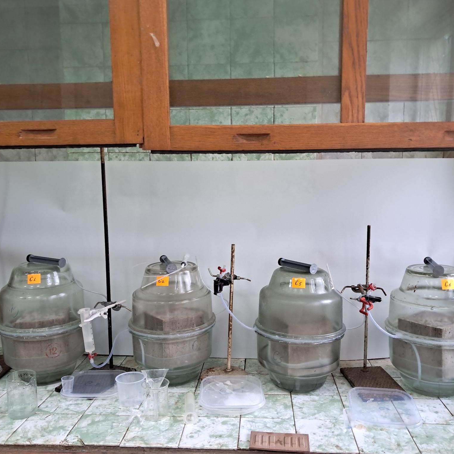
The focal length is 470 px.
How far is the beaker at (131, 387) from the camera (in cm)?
142.9
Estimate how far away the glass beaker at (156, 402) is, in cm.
134.7
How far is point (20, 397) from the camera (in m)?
1.325
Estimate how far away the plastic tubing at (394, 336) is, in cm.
150.5
